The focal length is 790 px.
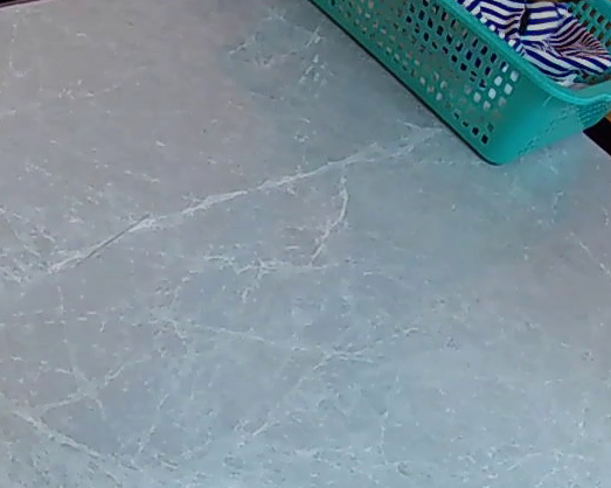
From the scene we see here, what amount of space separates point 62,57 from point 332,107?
20.3 cm

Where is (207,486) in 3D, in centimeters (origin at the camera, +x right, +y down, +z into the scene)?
(-4.4, 11.3, 34.9)

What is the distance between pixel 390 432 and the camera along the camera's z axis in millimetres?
406

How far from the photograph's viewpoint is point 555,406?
457 millimetres

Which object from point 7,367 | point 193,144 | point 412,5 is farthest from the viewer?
point 412,5

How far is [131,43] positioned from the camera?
552 millimetres

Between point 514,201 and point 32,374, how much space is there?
38.1cm

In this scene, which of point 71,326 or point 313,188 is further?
point 313,188

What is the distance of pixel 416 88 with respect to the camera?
62.7 centimetres

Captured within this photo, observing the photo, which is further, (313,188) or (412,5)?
(412,5)

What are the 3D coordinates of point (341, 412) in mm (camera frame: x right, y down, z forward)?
(20, 89, 404)

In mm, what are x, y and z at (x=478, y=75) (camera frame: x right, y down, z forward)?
(132, -125, 574)

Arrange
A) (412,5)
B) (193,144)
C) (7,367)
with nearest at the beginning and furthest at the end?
(7,367)
(193,144)
(412,5)

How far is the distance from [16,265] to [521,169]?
1.321 feet

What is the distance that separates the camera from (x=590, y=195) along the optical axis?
0.630m

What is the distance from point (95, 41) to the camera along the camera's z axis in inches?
21.26

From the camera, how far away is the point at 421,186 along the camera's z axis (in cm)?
55.8

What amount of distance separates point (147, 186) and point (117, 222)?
3.7cm

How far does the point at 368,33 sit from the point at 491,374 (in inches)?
12.44

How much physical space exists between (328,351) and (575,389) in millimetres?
168

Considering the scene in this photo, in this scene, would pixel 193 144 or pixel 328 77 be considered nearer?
pixel 193 144

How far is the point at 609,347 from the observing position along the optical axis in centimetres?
51.0

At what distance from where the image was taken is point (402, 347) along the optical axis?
0.450 meters
